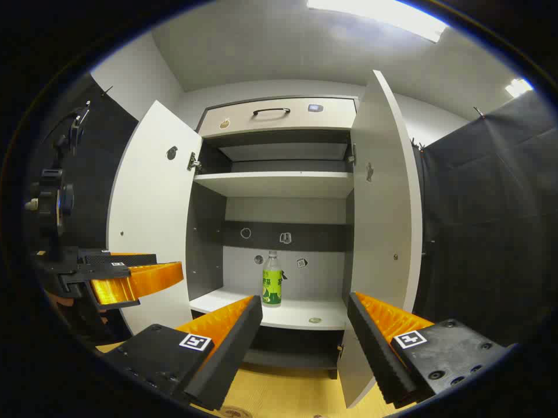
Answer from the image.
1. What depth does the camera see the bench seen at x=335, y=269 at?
bench not found
